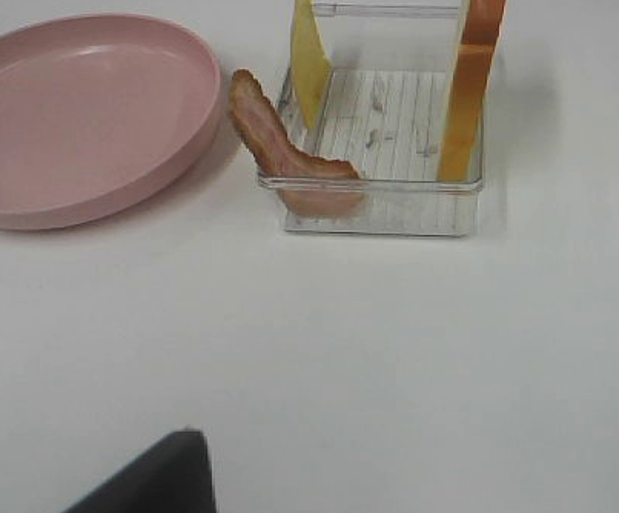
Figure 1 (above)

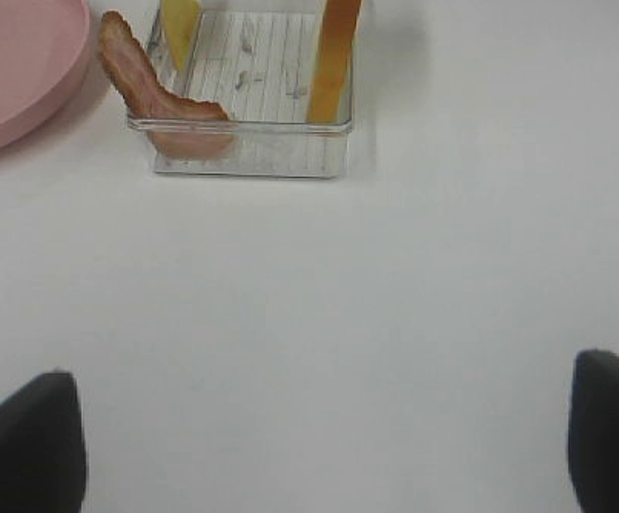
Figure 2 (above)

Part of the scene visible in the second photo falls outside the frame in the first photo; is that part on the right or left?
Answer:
Right
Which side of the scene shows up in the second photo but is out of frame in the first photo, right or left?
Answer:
Right
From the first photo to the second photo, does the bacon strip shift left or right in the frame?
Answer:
Left
